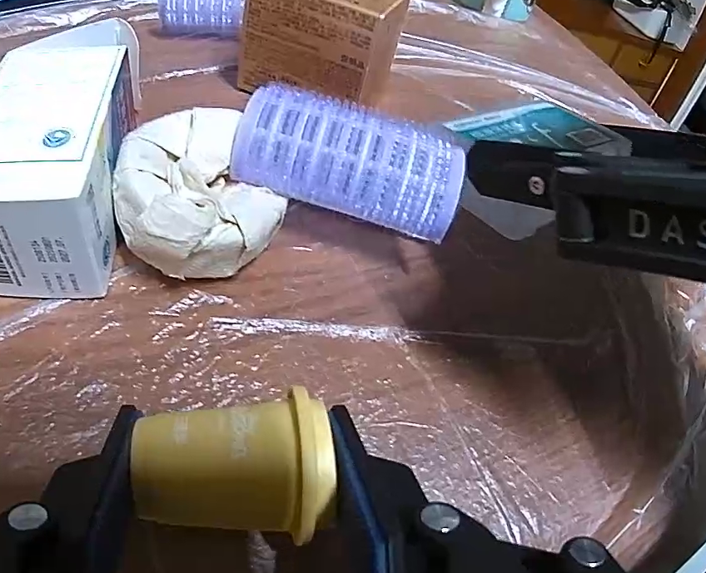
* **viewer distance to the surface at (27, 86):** 4.9 in
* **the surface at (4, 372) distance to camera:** 4.6 in
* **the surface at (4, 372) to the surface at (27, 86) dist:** 3.5 in
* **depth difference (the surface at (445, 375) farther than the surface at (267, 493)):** 2.5 in
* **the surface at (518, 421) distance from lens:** 6.0 in
